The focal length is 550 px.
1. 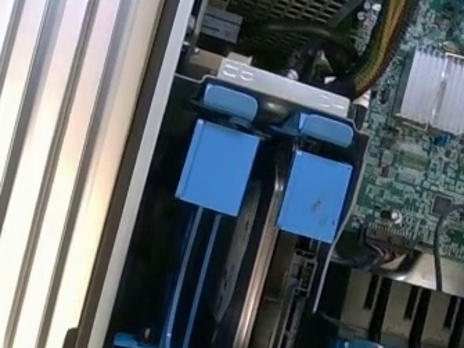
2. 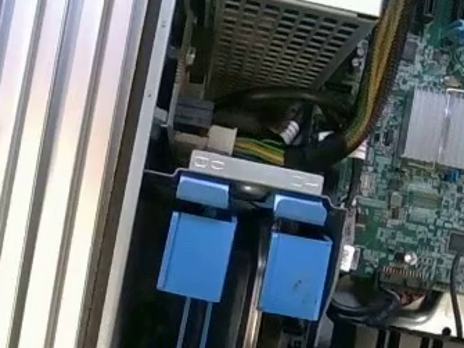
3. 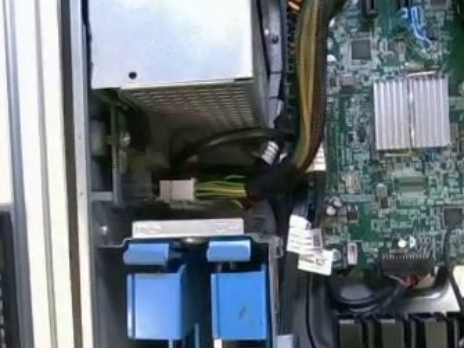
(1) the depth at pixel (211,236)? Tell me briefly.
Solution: It's roughly 215 millimetres from the lens.
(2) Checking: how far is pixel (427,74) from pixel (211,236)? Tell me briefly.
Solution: Approximately 195 millimetres.
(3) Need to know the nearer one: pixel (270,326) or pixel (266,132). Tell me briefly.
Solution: The nearer one is pixel (270,326).
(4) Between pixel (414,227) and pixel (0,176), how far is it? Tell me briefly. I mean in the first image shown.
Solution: 249 millimetres
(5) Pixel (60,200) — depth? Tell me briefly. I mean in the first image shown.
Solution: Approximately 320 millimetres.
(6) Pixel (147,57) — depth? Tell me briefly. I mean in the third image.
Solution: Estimated at 212 millimetres.
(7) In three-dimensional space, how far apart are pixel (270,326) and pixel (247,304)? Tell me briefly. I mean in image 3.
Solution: About 14 millimetres, straight-line.
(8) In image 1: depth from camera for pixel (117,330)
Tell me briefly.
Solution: That's 203 millimetres.
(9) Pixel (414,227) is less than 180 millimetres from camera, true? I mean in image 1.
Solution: No.
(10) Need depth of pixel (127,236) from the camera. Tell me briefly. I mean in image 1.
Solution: 156 millimetres, roughly.
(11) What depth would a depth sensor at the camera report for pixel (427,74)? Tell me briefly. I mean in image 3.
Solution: Somewhere near 338 millimetres.
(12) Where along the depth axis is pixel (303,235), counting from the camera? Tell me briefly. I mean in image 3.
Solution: Around 287 millimetres.
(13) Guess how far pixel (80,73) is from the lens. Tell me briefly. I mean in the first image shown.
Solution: About 328 millimetres.
